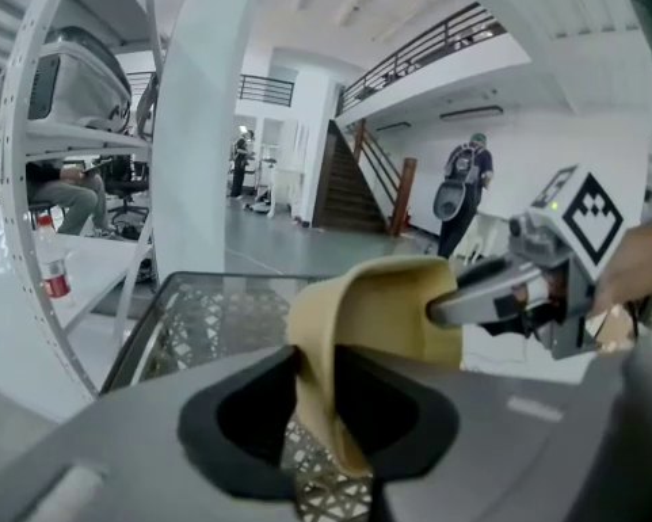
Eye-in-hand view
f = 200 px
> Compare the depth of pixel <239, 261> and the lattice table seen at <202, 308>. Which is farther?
Pixel <239, 261>.
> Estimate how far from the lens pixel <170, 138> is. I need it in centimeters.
Around 44.6 cm.
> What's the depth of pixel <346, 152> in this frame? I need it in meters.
Around 4.411 m.
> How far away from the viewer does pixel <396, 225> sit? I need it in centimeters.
Around 336.0 cm.
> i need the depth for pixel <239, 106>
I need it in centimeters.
Around 442.4 cm.
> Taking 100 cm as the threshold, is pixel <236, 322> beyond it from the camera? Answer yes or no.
No.
